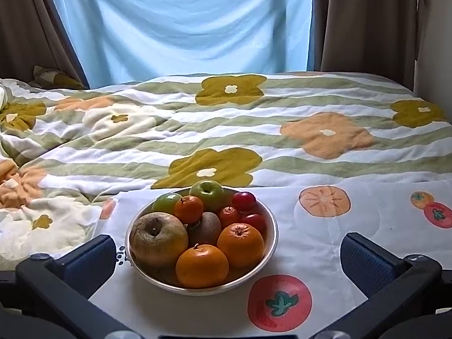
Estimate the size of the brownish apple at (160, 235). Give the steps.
Physical size: about 7.4 cm
Edges: (138, 265), (175, 216)
Size in pixels = sqrt((175 - 138)^2 + (265 - 216)^2) = 61 px
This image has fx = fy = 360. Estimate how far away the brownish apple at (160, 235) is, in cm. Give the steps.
Distance = focal length * physical size / size in pixels = 360 * 7.4 / 61 = 43.7 cm
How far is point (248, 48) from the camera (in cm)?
170.8
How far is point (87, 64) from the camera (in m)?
1.710
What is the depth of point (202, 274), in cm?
37.9
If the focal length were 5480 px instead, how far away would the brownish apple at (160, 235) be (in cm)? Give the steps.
Distance = focal length * physical size / size in pixels = 5480 * 7.4 / 61 = 664.8 cm
